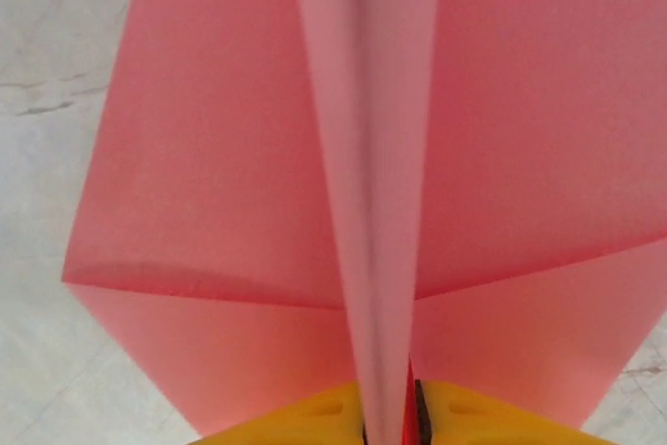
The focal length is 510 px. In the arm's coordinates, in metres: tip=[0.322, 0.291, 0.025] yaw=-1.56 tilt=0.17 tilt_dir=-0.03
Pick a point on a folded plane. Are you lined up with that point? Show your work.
Folded plane: at (535, 151)
Spot straight below the gripper: (396, 405)
Gap right in the picture: about 0.024 m
Gap up in the picture: about 0.046 m
Picture right, in the arm's axes = (cos(yaw), sin(yaw)) = (cos(-1.56), sin(-1.56)) = (0.011, -1.000)
Picture up, in the arm's axes = (-sin(yaw), cos(yaw)) = (1.000, 0.011)
Move = gap right * picture right + gap up * picture up = 0.024 * (0.011, -1.000) + 0.046 * (1.000, 0.011) = (0.046, -0.023) m
Target = tip + move = (0.322, 0.291) + (0.046, -0.023) = (0.368, 0.268) m
Length of the move = sqrt(0.046^2 + (-0.023)^2) = 0.051 m
Lined up (within 0.02 m)? 0.051 >= 0.02, so no
